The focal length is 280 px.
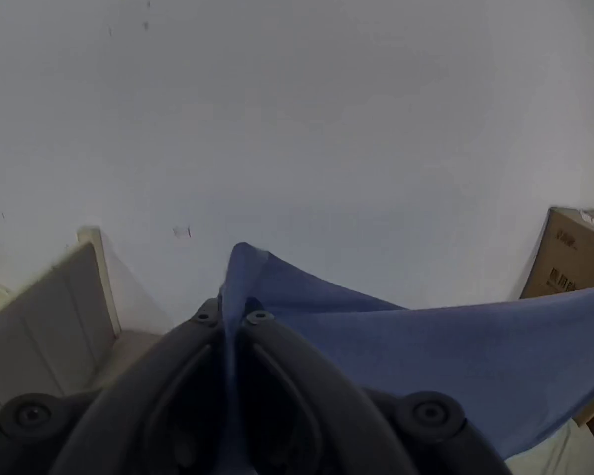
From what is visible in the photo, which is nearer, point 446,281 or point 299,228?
point 299,228

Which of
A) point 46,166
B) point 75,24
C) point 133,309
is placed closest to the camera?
point 75,24

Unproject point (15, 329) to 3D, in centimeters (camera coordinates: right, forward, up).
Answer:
(-51.7, 34.3, -21.7)

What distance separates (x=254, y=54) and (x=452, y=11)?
1.794 feet

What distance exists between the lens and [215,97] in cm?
56.5

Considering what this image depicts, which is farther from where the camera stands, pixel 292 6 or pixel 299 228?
pixel 299 228

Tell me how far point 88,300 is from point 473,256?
112.6cm

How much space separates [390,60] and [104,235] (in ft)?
2.939

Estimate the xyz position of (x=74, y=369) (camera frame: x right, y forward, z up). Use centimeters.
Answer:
(-53.8, 53.6, -38.3)

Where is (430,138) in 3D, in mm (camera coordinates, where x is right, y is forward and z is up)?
(346, 645, 229)

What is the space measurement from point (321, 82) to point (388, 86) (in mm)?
163

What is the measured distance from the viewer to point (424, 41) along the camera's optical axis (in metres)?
0.544

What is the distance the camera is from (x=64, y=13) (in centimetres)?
40.5

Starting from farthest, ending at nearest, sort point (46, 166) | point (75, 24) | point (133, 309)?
point (133, 309) > point (46, 166) > point (75, 24)

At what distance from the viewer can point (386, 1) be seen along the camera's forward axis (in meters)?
0.499

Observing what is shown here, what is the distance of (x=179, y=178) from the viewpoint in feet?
2.088

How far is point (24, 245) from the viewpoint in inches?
26.80

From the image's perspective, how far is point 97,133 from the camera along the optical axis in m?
0.565

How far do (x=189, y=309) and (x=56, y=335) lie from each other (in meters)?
0.396

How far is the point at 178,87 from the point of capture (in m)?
0.545

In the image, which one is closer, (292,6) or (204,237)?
(292,6)

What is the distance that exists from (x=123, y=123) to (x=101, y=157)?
4.61 inches

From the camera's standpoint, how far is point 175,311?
802 millimetres
